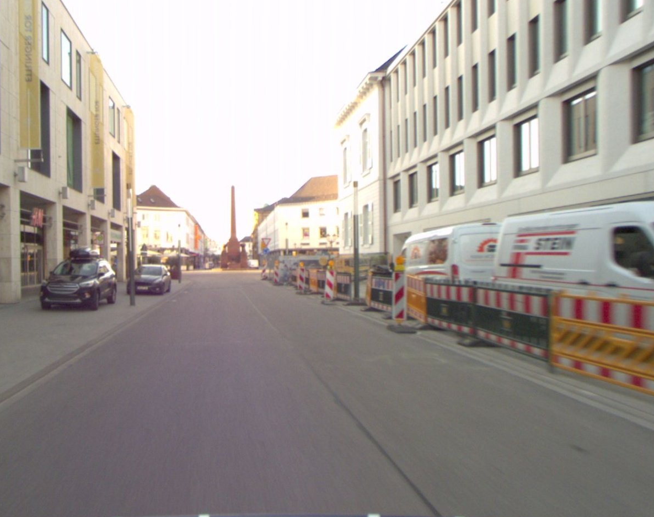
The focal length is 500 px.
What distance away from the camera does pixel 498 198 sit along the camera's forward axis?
2077 centimetres

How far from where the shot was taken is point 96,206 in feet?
85.0

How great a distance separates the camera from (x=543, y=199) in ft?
59.5

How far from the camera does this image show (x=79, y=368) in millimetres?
7312

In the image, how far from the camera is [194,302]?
1974 cm

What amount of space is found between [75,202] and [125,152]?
45.6 ft

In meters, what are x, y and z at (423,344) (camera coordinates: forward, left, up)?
(10.76, -1.73, -1.72)

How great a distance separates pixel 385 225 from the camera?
109 ft

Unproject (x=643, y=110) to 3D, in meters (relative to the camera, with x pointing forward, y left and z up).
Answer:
(14.98, -7.52, 3.68)

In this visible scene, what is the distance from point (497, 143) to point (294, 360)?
15.7m

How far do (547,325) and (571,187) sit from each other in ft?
35.2

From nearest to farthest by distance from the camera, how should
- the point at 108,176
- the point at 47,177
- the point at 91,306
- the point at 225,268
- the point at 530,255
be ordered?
the point at 530,255 → the point at 91,306 → the point at 47,177 → the point at 108,176 → the point at 225,268

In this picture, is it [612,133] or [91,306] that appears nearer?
[91,306]

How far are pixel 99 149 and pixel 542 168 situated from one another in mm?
20953

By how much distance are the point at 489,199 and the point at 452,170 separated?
4.16 metres

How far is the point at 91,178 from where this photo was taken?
86.2ft

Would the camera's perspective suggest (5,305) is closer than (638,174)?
No

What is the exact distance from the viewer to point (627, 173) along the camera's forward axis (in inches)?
585

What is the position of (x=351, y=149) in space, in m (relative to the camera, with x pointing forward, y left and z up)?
(40.26, -1.31, 8.32)

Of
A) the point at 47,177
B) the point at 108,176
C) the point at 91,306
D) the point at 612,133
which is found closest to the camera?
the point at 91,306

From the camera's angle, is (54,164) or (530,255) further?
(54,164)

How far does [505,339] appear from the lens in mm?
8397

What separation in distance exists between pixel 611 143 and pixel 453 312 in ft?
26.7
